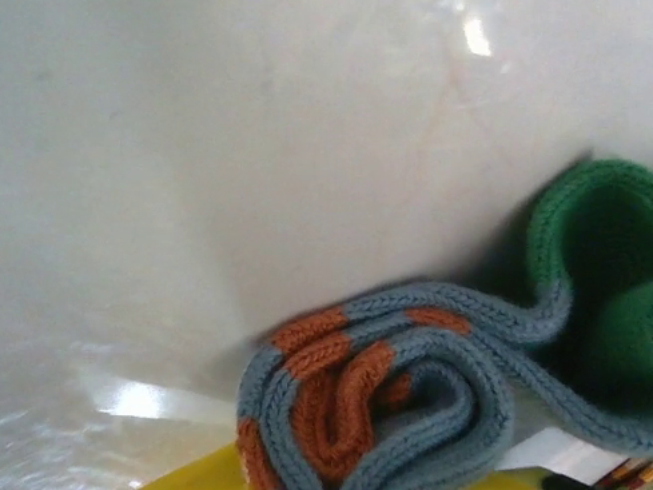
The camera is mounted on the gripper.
how far pixel (x=508, y=42) from the grey-blue sock at pixel (x=391, y=393)
I need it in mm.
Answer:
47
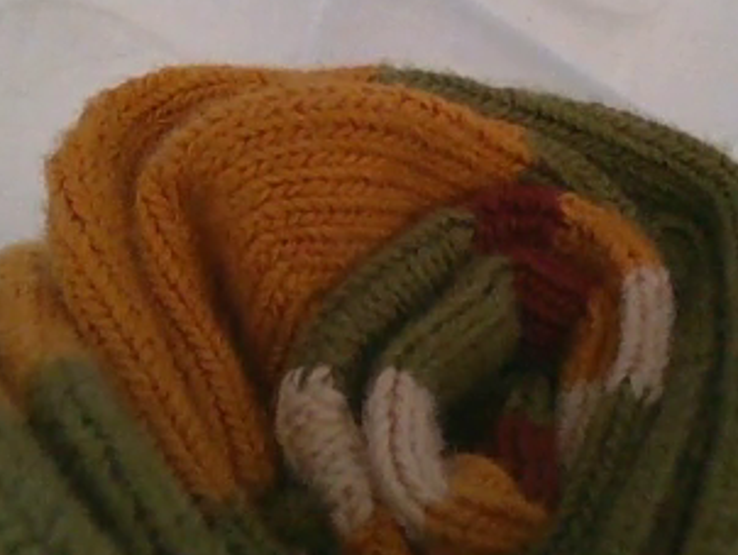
how far the olive-brown sock at pixel (x=379, y=394) from pixel (x=695, y=218)
I need it in mm.
Answer:
28
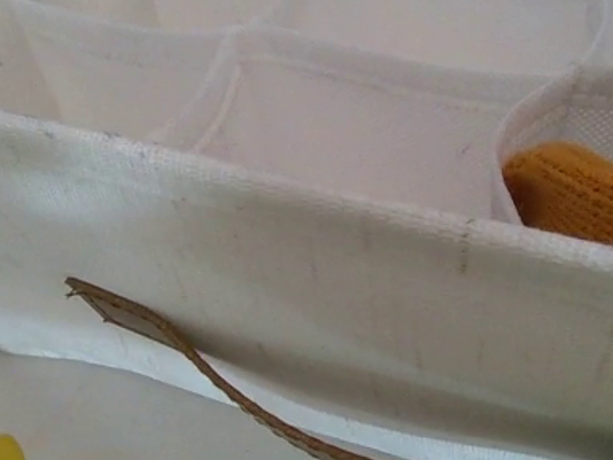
how far pixel (x=184, y=433) from pixel (x=246, y=422)
I need it in mm.
Answer:
18
